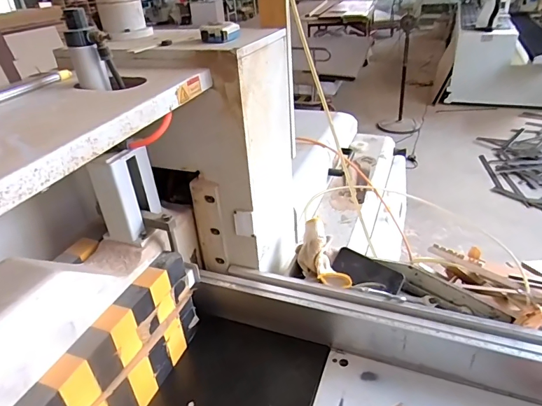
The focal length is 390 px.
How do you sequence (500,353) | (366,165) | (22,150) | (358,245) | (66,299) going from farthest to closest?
(366,165)
(358,245)
(500,353)
(66,299)
(22,150)

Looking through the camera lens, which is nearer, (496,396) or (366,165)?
(496,396)

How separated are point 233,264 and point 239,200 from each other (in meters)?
0.169

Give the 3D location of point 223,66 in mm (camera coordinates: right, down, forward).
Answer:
(-82, -234, 675)

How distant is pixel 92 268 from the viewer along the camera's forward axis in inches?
27.96

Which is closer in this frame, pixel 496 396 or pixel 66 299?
pixel 66 299

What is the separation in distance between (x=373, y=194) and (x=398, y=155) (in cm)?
54.0

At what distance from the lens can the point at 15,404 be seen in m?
0.509

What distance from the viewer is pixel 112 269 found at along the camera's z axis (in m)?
0.704

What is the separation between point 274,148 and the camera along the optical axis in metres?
0.898

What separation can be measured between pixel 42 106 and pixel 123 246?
11.34 inches

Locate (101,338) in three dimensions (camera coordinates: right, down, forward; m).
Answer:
(-0.257, 0.205, 0.596)

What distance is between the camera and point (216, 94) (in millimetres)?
710

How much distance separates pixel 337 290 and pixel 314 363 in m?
0.148

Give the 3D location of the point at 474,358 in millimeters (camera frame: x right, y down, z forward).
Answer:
(353, 269, 682)

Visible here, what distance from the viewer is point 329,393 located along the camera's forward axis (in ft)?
2.339

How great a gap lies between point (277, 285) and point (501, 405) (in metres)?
0.450

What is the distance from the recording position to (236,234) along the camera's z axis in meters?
0.843

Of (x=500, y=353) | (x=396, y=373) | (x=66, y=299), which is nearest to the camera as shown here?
(x=66, y=299)

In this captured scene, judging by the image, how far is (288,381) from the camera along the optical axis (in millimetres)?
740

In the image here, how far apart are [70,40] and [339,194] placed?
98.0cm

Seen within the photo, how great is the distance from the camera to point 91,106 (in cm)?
54.3

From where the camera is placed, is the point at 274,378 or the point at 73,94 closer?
the point at 73,94
